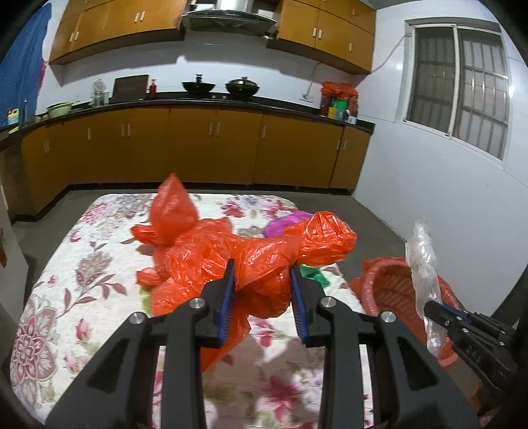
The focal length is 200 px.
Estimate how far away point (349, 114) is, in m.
1.902
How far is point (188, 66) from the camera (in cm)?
154.8
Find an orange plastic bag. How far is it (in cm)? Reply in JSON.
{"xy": [263, 261], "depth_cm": 10.5}
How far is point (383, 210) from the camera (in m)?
1.717
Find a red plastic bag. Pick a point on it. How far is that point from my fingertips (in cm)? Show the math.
Where the fingertips would meet: at (262, 268), depth ~ 13.1 cm
Red plastic bag: at (329, 239), depth ~ 13.0 cm
Ahead = object depth - fingertip depth = 13.0 - 13.1 = -0.1 cm
Right of the fingertips ~ 4.5 cm
Down from the fingertips ~ -1.9 cm
Straight-line distance = sqrt(ahead**2 + right**2 + down**2) = sqrt((-0.1)**2 + 4.5**2 + (-1.9)**2) = 4.9 cm
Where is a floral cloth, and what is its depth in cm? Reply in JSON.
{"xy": [268, 383], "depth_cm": 16.2}
